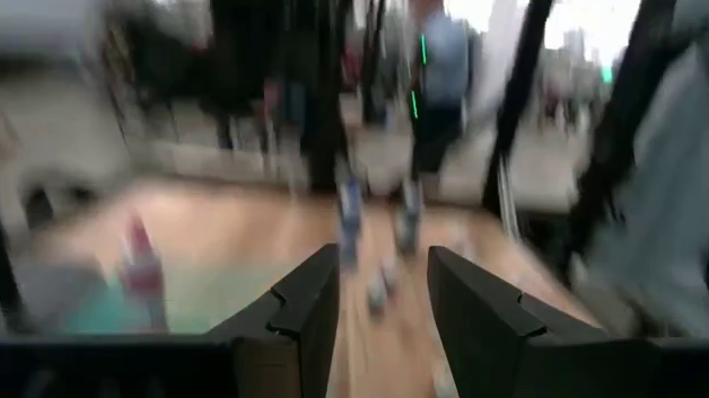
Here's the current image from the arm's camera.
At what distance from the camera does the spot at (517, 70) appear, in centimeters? ~69.0 centimeters
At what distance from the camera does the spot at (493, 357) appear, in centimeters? ~6.8 centimeters
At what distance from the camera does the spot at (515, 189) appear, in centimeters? ~78.8 centimeters
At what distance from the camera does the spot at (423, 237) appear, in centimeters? ~62.3 centimeters
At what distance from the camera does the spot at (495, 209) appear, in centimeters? ~77.5 centimeters
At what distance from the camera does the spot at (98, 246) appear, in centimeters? ~47.1 centimeters
